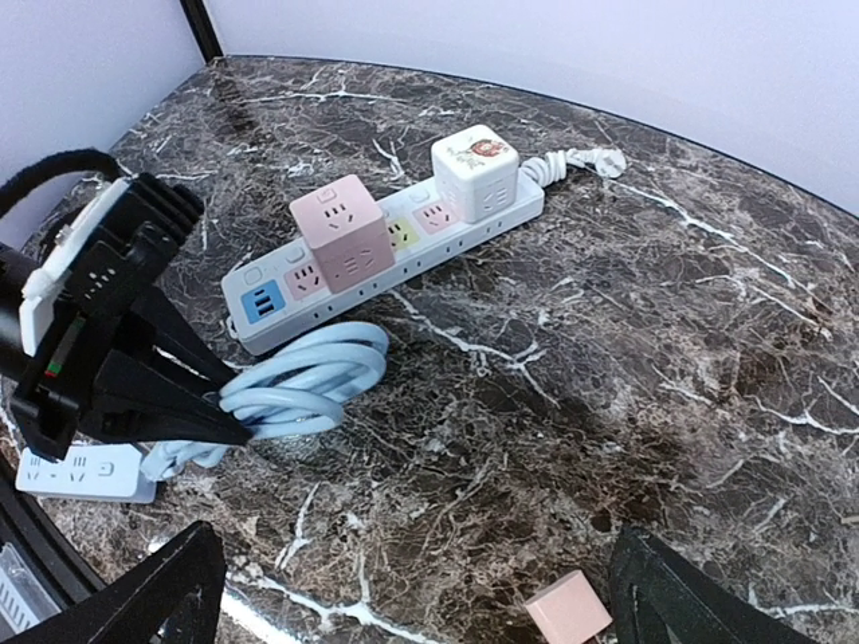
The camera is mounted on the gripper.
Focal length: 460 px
Q1. Write the position of the pink plug relative to the camera as x, y, z, in m, using the axes x right, y down, z forward.
A1. 0.094, 0.176, 0.236

Q2. Find the white power strip in the camera frame (x right, y down, z forward) and report its coordinates in m.
A2. -0.021, -0.058, 0.358

